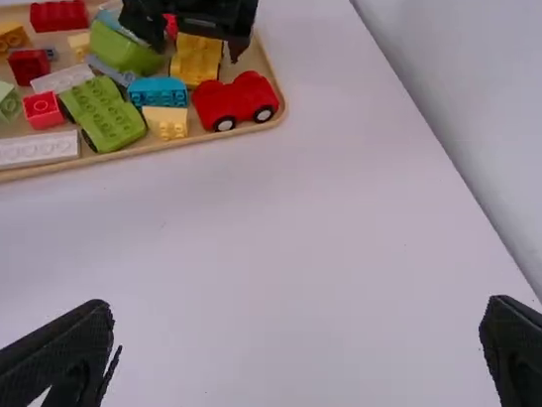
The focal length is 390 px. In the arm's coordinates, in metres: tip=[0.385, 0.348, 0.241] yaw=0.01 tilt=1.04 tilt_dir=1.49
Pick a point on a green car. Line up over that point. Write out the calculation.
Green car: pixel (107, 117)
Spot straight below the gripper: (251, 398)
Offset right in the image ≈ -0.173 m
Offset up in the image ≈ 0.262 m
Image right, in the arm's axes = (cos(yaw), sin(yaw)) = (cos(0.01), sin(0.01)) = (1.000, 0.010)
Image up, in the arm's axes = (-sin(yaw), cos(yaw)) = (-0.010, 1.000)
Move = offset right × image right + offset up × image up = -0.173 × (1.000, 0.010) + 0.262 × (-0.010, 1.000) = (-0.176, 0.260) m
New position = tip + move = (0.385, 0.348) + (-0.176, 0.260) = (0.209, 0.608) m
Length of the move = √((-0.176)² + 0.260²) = 0.314 m
Lined up before moving (within 0.02 m)? 0.314 ≥ 0.02, so no
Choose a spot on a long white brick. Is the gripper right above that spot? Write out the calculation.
Long white brick: pixel (29, 152)
Spot straight below the gripper: (251, 398)
Offset right in the image ≈ -0.241 m
Offset up in the image ≈ 0.214 m
Image right, in the arm's axes = (cos(yaw), sin(yaw)) = (cos(0.01), sin(0.01)) = (1.000, 0.010)
Image up, in the arm's axes = (-sin(yaw), cos(yaw)) = (-0.010, 1.000)
Move = offset right × image right + offset up × image up = -0.241 × (1.000, 0.010) + 0.214 × (-0.010, 1.000) = (-0.243, 0.212) m
New position = tip + move = (0.385, 0.348) + (-0.243, 0.212) = (0.142, 0.560) m
Length of the move = √((-0.243)² + 0.212²) = 0.322 m
Lined up (within 0.02 m)? 0.322 ≥ 0.02, so no
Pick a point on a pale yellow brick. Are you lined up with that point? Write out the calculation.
Pale yellow brick: pixel (166, 123)
Spot straight below the gripper: (251, 398)
Offset right in the image ≈ -0.108 m
Offset up in the image ≈ 0.254 m
Image right, in the arm's axes = (cos(yaw), sin(yaw)) = (cos(0.01), sin(0.01)) = (1.000, 0.010)
Image up, in the arm's axes = (-sin(yaw), cos(yaw)) = (-0.010, 1.000)
Move = offset right × image right + offset up × image up = -0.108 × (1.000, 0.010) + 0.254 × (-0.010, 1.000) = (-0.111, 0.253) m
New position = tip + move = (0.385, 0.348) + (-0.111, 0.253) = (0.274, 0.601) m
Length of the move = √((-0.111)² + 0.253²) = 0.276 m
Lined up (within 0.02 m)? 0.276 ≥ 0.02, so no
